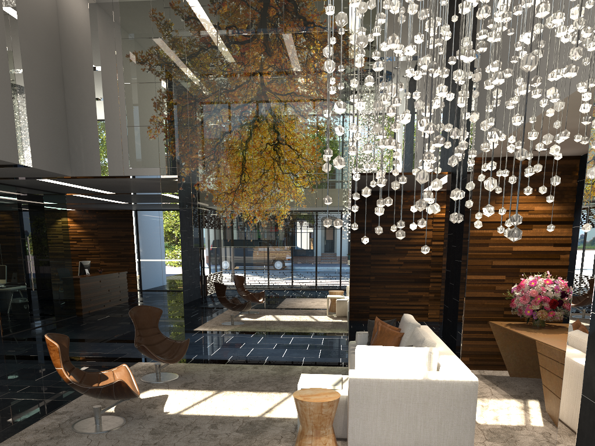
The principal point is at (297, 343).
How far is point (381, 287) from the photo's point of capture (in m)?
11.1

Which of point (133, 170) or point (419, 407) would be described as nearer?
point (419, 407)

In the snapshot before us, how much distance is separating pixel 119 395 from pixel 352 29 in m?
5.57

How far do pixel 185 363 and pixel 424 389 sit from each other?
419cm

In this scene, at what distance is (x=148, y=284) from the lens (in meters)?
17.9

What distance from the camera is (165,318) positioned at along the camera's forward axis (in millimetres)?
11567

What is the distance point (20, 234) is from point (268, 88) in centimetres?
594

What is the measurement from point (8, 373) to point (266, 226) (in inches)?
160

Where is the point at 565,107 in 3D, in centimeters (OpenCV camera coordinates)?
(213, -188, 399)

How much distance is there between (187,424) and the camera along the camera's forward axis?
4.88 metres

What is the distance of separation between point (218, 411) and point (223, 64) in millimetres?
4809

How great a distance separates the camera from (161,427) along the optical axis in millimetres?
4785

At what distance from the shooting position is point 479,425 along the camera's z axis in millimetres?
4844

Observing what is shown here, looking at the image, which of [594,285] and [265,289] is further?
[265,289]

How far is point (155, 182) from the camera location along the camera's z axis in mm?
9054

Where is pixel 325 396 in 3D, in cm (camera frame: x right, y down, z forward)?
(22, 43, 406)

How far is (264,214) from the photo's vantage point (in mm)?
7211

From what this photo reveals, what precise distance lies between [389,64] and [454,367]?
213 inches

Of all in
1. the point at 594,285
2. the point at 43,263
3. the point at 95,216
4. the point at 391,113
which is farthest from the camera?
the point at 95,216

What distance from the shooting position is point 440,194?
10561 millimetres

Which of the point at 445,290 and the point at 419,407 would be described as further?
the point at 445,290

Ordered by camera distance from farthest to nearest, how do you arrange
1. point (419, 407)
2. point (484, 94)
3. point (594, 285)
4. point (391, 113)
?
point (484, 94) → point (419, 407) → point (594, 285) → point (391, 113)

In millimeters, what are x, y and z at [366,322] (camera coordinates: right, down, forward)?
(1510, -454, 10989)
